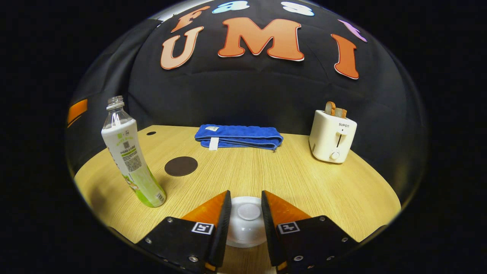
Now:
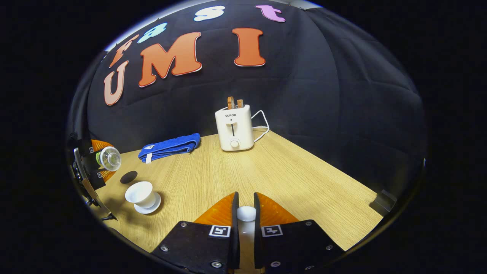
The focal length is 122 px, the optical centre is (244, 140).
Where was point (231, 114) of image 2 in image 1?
[345, 124]
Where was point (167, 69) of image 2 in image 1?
[262, 47]
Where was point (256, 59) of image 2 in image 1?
[352, 71]
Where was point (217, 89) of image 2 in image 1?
[311, 88]
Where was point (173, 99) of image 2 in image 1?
[262, 82]
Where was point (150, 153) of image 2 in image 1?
[216, 138]
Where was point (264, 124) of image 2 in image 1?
hidden
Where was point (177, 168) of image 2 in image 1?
[267, 170]
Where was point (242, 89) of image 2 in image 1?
[336, 97]
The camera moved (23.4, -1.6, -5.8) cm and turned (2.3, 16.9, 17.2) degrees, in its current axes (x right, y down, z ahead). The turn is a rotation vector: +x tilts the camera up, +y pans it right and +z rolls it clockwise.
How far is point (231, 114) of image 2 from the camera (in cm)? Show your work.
Same point in image 1: (345, 124)
Lens distortion: too large to triangulate
Estimated depth: about 41.9 cm
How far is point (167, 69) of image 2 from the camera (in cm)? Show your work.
Same point in image 1: (262, 47)
Lens distortion: too large to triangulate
Estimated depth: about 45.3 cm
